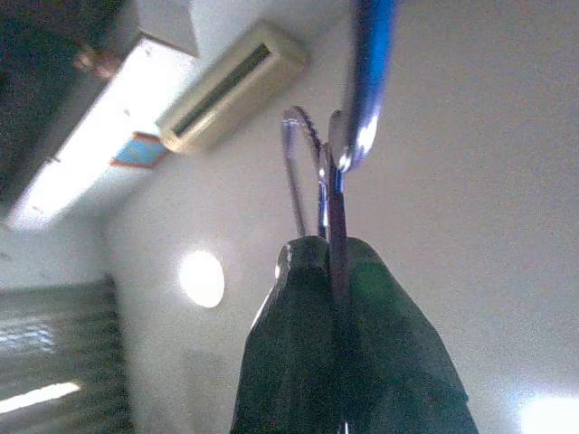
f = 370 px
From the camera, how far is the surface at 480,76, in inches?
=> 32.1
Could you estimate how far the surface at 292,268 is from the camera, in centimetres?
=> 7.5
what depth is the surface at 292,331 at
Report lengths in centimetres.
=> 6.3
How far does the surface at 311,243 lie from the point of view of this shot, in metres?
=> 0.083
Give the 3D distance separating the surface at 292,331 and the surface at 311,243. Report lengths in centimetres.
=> 2.5
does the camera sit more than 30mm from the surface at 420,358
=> yes
